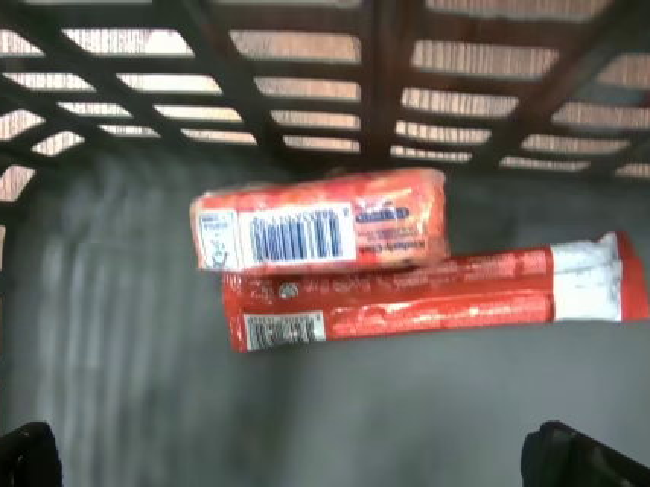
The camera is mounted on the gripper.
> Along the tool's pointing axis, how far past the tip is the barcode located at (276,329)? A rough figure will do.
9 cm
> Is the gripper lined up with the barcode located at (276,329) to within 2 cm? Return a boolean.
false
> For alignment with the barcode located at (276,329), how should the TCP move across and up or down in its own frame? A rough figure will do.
1 cm to the left and 3 cm down
